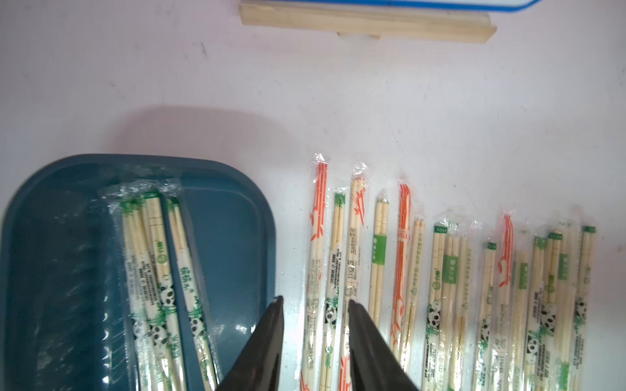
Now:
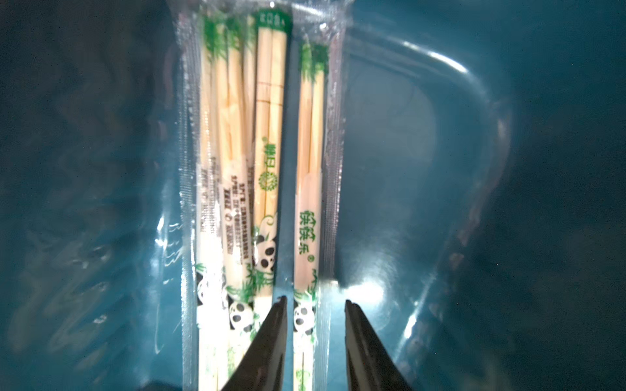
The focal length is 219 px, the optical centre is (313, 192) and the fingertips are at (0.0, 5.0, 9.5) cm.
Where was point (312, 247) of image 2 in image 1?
[191, 284]
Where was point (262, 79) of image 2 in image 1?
[151, 216]
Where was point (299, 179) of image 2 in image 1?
[177, 253]
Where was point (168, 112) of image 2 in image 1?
[107, 242]
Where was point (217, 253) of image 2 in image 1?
[140, 306]
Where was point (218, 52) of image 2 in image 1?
[128, 213]
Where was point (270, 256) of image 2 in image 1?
[171, 297]
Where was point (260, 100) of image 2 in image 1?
[152, 225]
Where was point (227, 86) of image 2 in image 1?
[134, 224]
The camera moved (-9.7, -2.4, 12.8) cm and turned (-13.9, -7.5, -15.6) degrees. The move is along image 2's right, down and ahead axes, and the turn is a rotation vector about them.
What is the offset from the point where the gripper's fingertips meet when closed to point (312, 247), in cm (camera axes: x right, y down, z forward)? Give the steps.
Same point in image 1: (191, 284)
Lens distortion: small
With the camera's turn undone = (191, 284) rotated by (13.9, 7.5, 15.6) degrees = (220, 195)
Disparity in x = 220 - 312 = -92 px
Pixels from centre = 220 - 313 = -93 px
Depth = (focal length × move right - pixels from centre × move ahead) / disparity = (219 × (-9.7) - (-93) × 12.8) / (-92) = (-2124.3 - (-1190.4)) / (-92) = -933.9 / (-92) = 10.2 cm
Right of the camera = (x - centre x) × depth / focal length = (312 - 313) × 10.2 / 219 = 0.0 cm
Down from the camera = (y - centre y) × depth / focal length = (247 - 192) × 10.2 / 219 = 2.6 cm
From the fingertips = (right, down, depth) - fingertips = (0.0, 2.6, 10.2) - (0.0, 5.0, 9.5) = (0.0, -2.4, 0.7) cm
If I closed now, would that point be between the fingertips? no
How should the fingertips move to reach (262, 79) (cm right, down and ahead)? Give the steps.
Same point in image 1: (151, 216)
Lens distortion: small
With the camera's turn undone = (151, 216) rotated by (13.9, 7.5, 15.6) degrees = (195, 125)
Disparity in x = 195 - 262 = -67 px
Pixels from centre = 195 - 313 = -118 px
Depth = (focal length × move right - pixels from centre × move ahead) / disparity = (219 × (-9.7) - (-118) × 12.8) / (-67) = (-2124.3 - (-1510.4)) / (-67) = -613.9 / (-67) = 9.2 cm
Right of the camera ≈ -2.1 cm
Down from the camera ≈ -4.4 cm
From the fingertips = (right, down, depth) - fingertips = (-2.1, -4.4, 9.2) - (0.0, 5.0, 9.5) = (-2.1, -9.4, -0.3) cm
If I closed now, would that point be between the fingertips? no
